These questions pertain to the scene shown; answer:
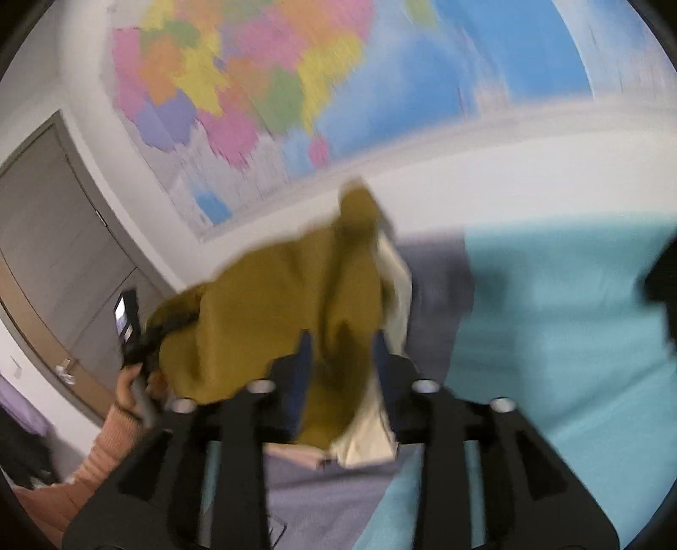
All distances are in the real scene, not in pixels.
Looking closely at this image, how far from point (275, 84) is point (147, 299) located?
1342 millimetres

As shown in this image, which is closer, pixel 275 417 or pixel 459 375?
pixel 275 417

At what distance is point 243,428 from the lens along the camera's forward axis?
2.40 inches

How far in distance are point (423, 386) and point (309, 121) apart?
0.310 m

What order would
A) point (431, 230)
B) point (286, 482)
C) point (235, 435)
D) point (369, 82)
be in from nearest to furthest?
1. point (235, 435)
2. point (286, 482)
3. point (369, 82)
4. point (431, 230)

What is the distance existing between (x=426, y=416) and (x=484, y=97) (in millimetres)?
262

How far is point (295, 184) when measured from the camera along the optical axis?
348 mm

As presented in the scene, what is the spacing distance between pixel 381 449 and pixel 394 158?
27.6 centimetres

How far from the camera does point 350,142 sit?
280mm

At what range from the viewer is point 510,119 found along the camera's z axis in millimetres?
168

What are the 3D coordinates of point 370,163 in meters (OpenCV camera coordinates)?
(0.037, -0.134, 0.280)

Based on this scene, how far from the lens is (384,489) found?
0.431 ft

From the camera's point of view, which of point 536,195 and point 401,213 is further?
point 401,213

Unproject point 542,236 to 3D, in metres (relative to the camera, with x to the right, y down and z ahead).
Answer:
(0.184, -0.039, 0.180)

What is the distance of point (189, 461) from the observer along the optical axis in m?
0.050

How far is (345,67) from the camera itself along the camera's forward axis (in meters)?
0.212

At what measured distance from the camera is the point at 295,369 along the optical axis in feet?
0.307

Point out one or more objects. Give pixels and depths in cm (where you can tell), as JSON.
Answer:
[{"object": "peach ribbed sleeve", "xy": [105, 449]}, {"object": "grey-lilac cover", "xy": [436, 287], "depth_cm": 24.0}, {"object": "turquoise sheet", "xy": [549, 338], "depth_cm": 14.1}]
